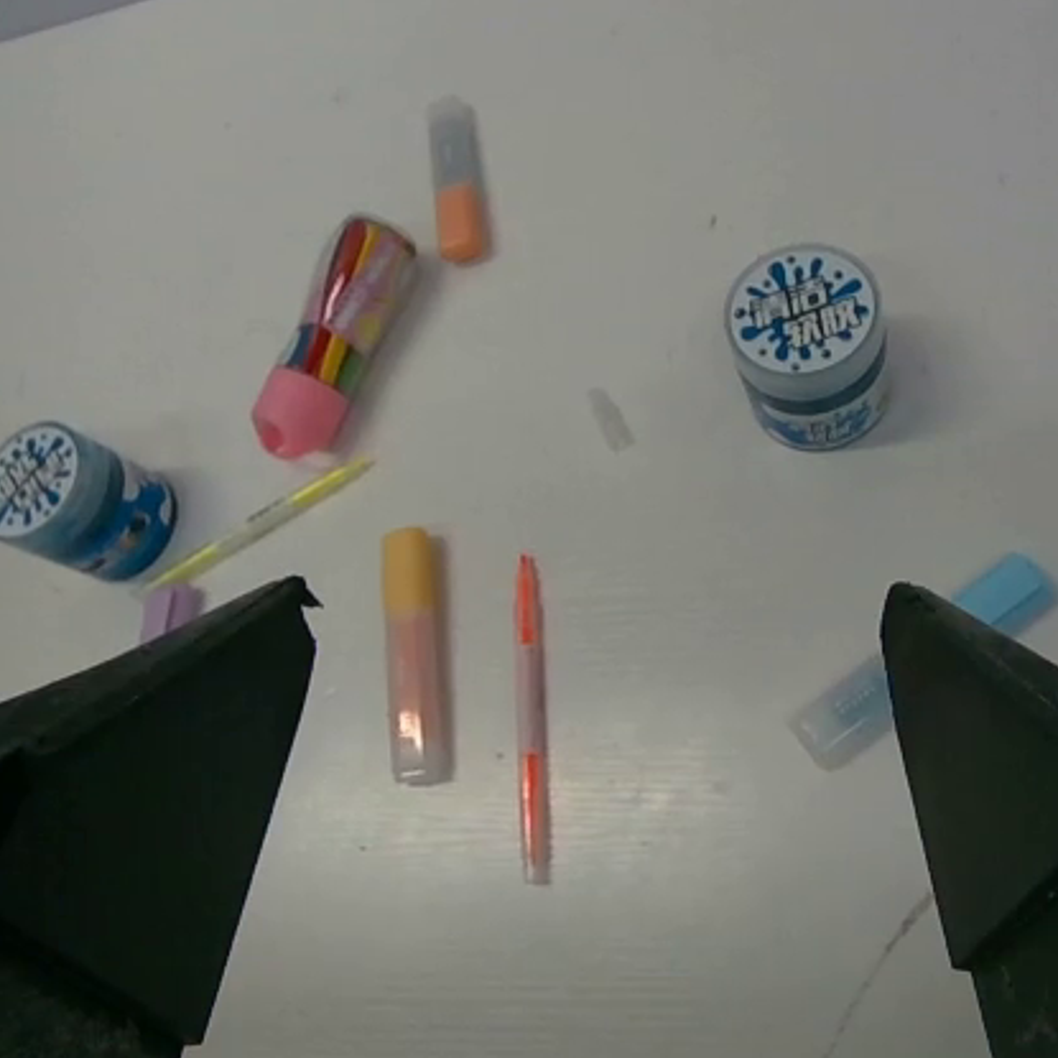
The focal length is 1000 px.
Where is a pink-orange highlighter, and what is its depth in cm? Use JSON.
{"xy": [419, 748], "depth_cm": 44.1}
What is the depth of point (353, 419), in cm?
53.3
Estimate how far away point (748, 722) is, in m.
0.417
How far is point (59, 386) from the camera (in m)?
0.604
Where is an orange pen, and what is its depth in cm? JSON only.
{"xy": [526, 602], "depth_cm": 46.1}
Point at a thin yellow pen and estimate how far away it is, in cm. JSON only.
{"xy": [335, 480], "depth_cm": 51.9}
